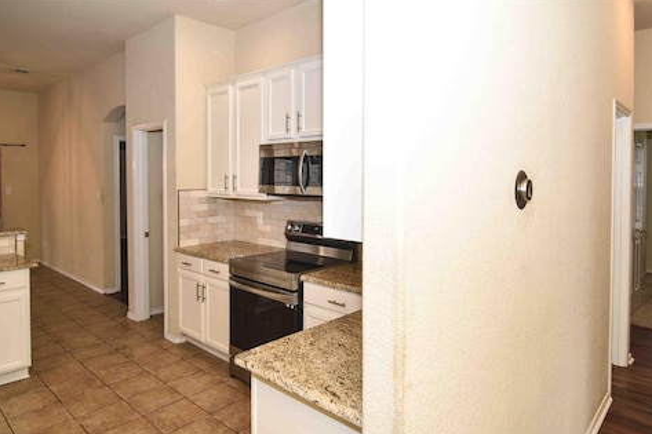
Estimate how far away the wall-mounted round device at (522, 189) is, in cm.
160.6
